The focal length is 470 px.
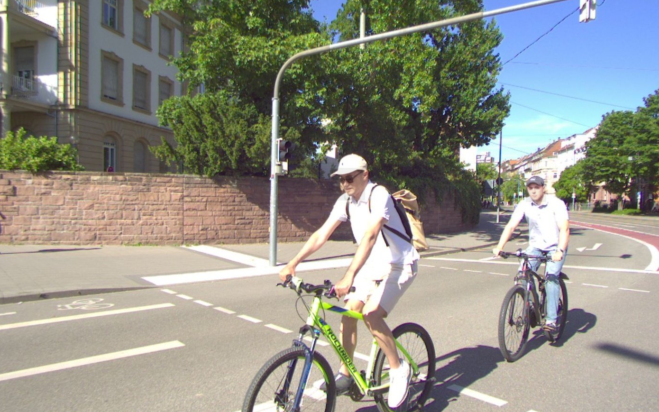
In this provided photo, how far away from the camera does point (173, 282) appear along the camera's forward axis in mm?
9296

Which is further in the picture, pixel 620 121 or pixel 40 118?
pixel 620 121

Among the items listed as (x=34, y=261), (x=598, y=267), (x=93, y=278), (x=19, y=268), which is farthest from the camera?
(x=598, y=267)

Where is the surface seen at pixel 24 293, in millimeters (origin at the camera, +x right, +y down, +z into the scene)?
(-5011, 1386, 7511)

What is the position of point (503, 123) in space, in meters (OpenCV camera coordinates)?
(12.31, -5.62, 34.14)

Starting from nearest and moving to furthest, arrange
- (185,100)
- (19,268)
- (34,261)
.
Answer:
(19,268), (34,261), (185,100)

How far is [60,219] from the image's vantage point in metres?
14.4

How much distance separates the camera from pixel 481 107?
31939 millimetres

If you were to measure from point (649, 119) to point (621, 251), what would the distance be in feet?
173

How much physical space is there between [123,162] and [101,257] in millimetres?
19564

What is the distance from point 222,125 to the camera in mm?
14911

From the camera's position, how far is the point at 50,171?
14304 mm

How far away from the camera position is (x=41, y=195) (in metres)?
14.2

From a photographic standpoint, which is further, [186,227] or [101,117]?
[101,117]

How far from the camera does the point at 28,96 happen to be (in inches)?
1036

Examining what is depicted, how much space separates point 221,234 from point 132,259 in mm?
4412

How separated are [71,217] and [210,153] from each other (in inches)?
187

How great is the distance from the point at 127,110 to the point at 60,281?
2439cm

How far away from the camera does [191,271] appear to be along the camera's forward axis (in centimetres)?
1069

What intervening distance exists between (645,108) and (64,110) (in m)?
66.4

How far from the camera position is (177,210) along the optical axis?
51.0ft

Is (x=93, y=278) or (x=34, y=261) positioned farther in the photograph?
(x=34, y=261)

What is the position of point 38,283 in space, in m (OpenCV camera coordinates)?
(-5.27, 1.35, 8.29)
